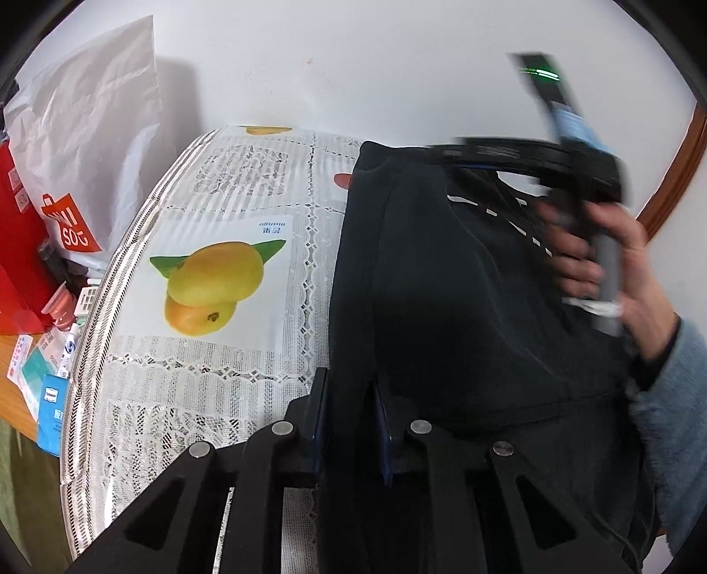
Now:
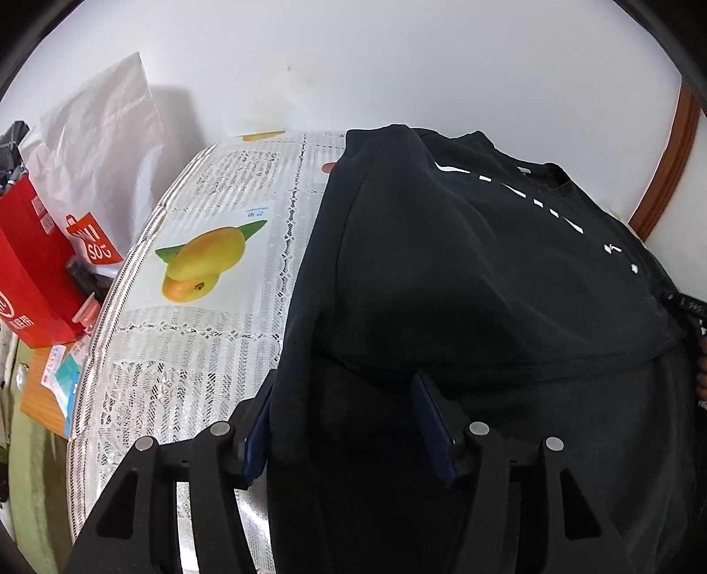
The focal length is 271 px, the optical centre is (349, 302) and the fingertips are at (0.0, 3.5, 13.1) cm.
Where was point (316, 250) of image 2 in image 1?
[346, 282]
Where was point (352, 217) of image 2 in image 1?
[381, 250]
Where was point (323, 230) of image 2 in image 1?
[351, 259]
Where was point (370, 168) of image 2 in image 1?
[393, 194]
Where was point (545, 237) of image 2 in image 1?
[540, 278]
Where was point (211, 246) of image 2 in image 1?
[224, 266]
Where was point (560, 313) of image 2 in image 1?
[552, 357]
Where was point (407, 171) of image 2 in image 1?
[429, 203]
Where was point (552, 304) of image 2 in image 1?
[547, 348]
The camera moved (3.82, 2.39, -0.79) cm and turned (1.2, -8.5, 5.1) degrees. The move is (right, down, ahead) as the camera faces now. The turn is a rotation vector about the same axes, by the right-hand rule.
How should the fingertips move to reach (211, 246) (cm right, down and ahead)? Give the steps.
Same point in image 1: (224, 266)
Lens distortion: too large to triangulate
Estimated depth ≈ 16.4 cm
Right of the camera ≈ -9.3 cm
Down from the camera ≈ -3.8 cm
From the fingertips = (right, down, depth) − fingertips = (-9.3, -3.8, 16.4) − (0.0, 3.5, 13.1) = (-9.3, -7.3, 3.3) cm
Is that point where the fingertips would close? no
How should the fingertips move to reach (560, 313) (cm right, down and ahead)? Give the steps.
Same point in image 1: (552, 357)
Lens distortion: too large to triangulate
Estimated depth ≈ 14.7 cm
Right of the camera ≈ 14.7 cm
Down from the camera ≈ 0.8 cm
From the fingertips = (right, down, depth) − fingertips = (14.7, 0.8, 14.7) − (0.0, 3.5, 13.1) = (14.7, -2.7, 1.6) cm
Is that point where the fingertips would close? no
